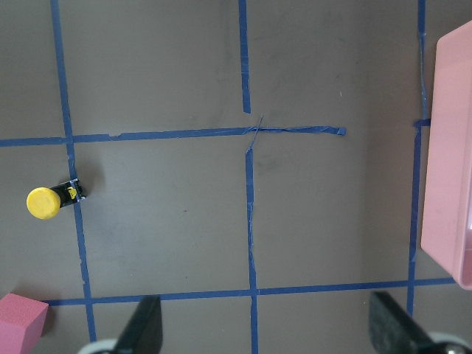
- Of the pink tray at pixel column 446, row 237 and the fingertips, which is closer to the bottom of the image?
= the fingertips
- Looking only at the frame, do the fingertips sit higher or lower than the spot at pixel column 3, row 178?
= lower
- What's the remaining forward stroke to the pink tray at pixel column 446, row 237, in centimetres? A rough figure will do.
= 27
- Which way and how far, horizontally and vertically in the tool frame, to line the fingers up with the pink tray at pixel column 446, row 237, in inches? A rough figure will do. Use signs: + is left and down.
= [-10, 2]
